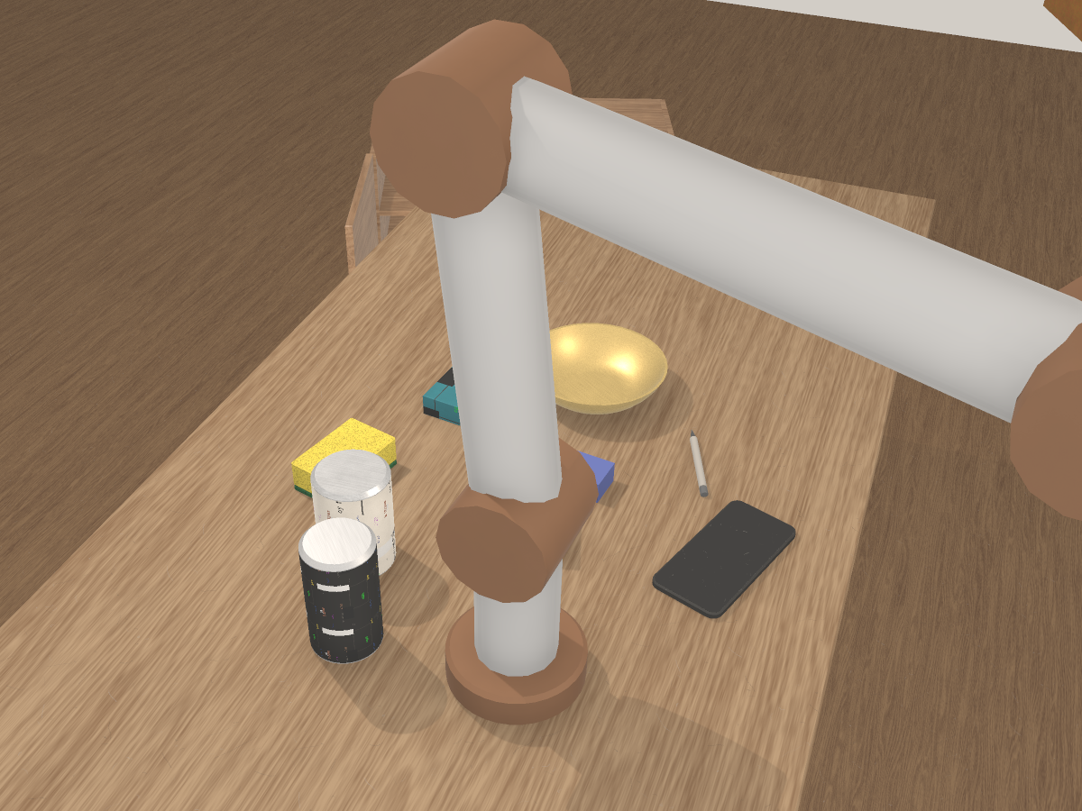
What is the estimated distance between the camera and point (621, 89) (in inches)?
179.26

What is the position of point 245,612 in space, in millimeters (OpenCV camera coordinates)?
(-275, 192, 1126)

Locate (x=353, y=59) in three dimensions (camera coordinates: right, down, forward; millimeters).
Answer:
(-735, -1355, 4735)

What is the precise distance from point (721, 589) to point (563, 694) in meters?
0.212

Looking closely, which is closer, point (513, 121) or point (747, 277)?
point (747, 277)

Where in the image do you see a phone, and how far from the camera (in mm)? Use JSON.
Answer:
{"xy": [723, 559], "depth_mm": 1188}

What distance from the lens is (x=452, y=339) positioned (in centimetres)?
85.5

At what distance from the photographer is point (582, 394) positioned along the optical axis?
4.626 feet

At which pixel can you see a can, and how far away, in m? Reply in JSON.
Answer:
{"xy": [342, 589], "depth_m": 1.020}

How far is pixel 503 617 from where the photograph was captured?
0.988 m

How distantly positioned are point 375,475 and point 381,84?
12.050 feet

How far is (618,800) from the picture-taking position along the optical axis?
972 mm

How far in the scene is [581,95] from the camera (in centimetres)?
450.2

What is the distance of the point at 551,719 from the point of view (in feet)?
3.398

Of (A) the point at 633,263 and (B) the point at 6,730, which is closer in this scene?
(B) the point at 6,730

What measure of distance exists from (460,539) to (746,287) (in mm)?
351

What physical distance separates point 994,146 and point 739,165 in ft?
12.793

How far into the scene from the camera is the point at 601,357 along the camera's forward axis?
1.457 meters

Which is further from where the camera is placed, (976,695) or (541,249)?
(976,695)
